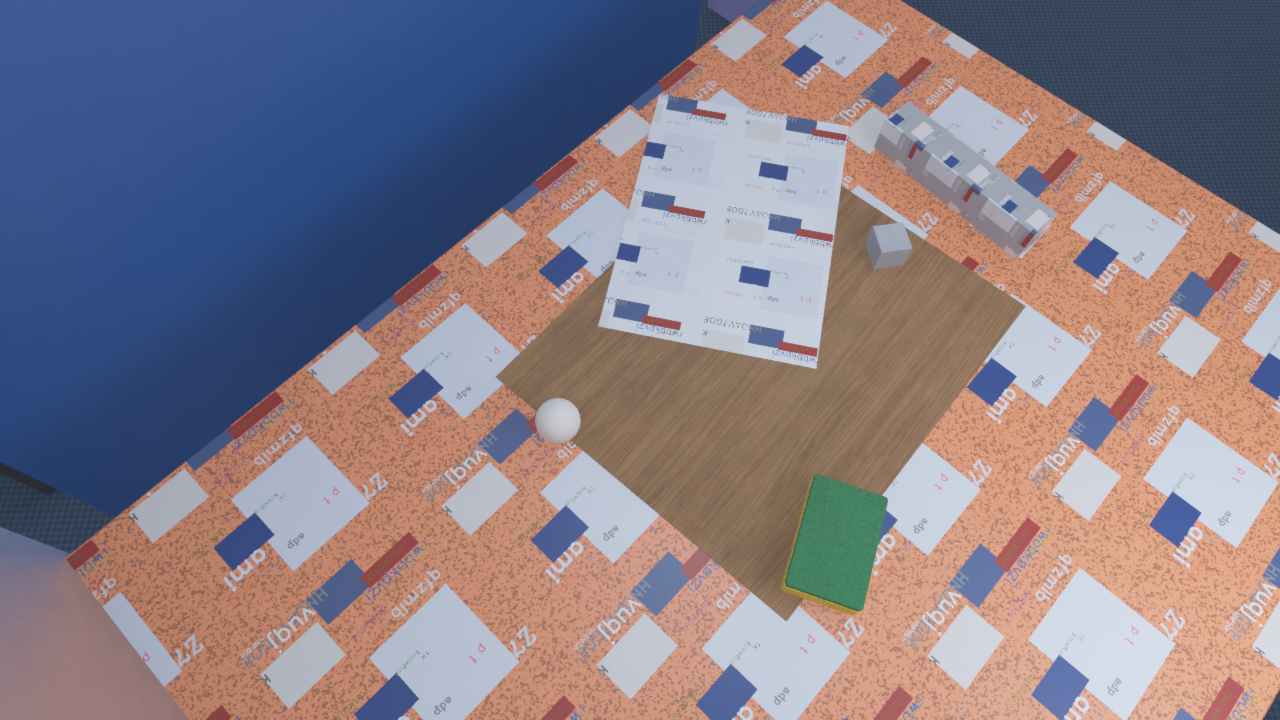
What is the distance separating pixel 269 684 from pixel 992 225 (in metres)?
0.78

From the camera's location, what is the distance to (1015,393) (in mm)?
791

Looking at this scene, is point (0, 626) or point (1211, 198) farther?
point (1211, 198)

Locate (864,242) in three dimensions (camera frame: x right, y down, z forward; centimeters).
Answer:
(22.7, -11.9, 85.9)

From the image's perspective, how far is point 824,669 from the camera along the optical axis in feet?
2.24

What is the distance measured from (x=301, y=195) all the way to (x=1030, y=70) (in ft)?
6.22

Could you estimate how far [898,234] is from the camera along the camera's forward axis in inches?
32.54

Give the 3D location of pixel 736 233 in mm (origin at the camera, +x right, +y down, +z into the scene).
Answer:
(98, -128, 862)

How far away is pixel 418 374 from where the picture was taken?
31.15 inches

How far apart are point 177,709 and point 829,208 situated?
73.2 centimetres

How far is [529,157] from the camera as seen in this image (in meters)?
1.21

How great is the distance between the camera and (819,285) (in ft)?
2.74

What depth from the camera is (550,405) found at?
737 mm

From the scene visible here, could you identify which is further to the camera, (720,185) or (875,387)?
(720,185)

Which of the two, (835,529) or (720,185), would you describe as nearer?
(835,529)

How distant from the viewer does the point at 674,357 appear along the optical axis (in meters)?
0.80

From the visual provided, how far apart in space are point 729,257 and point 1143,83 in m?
1.82

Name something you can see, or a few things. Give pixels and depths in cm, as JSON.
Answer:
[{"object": "box", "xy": [963, 180], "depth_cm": 84.1}, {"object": "ball", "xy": [557, 420], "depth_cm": 73.1}]
